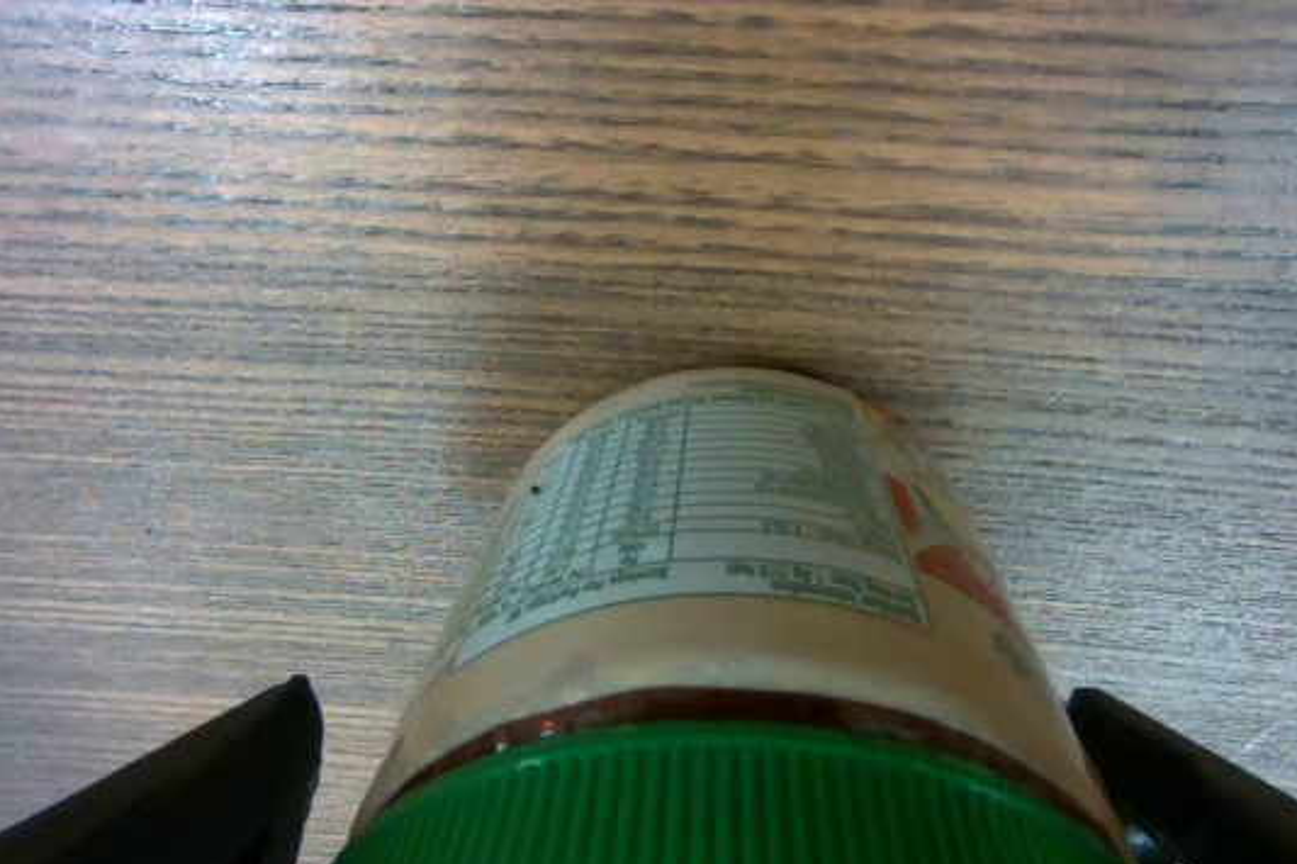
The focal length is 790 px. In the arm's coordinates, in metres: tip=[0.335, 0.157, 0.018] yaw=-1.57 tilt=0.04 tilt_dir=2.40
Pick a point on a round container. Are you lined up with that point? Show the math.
Round container: pixel (736, 694)
Going straight down, the gripper lands at: (693, 578)
Gap right in the picture ≈ 0.004 m
Gap up in the picture ≈ 0.031 m, after correcting for the viewing angle (in raw pixels, the point is below the landing spot)
Picture right, in the arm's axes = (cos(yaw), sin(yaw)) = (cos(-1.57), sin(-1.57)) = (0.001, -1.000)
Picture up, in the arm's axes = (-sin(yaw), cos(yaw)) = (1.000, 0.001)
Move = gap right × picture right + gap up × picture up = 0.004 × (0.001, -1.000) + 0.031 × (1.000, 0.001) = (0.031, -0.004) m
Target = tip + move = (0.335, 0.157) + (0.031, -0.004) = (0.366, 0.153) m
Distance to move = √(0.031² + (-0.004)²) = 0.031 m
Lined up (within 0.02 m)? 0.031 ≥ 0.02, so no
